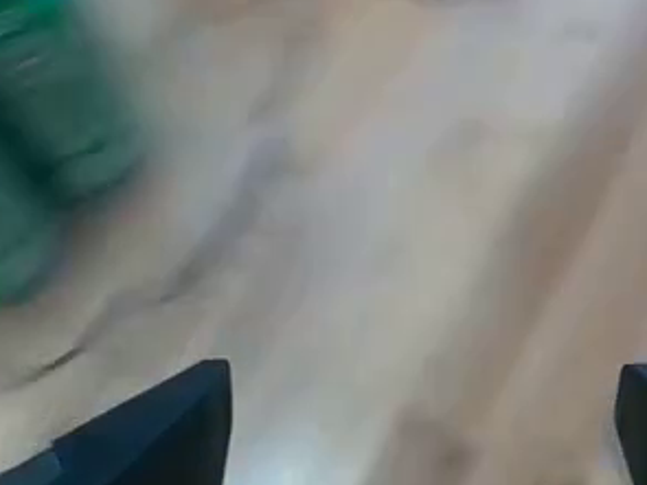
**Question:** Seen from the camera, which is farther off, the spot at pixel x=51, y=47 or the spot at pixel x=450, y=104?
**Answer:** It would be the spot at pixel x=450, y=104.

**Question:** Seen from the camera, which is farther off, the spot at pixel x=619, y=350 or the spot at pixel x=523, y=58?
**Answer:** It would be the spot at pixel x=523, y=58.

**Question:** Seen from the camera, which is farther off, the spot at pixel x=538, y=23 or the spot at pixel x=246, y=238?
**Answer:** It would be the spot at pixel x=538, y=23.

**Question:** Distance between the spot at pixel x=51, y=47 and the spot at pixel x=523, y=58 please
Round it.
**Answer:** Looks like 0.24 m.

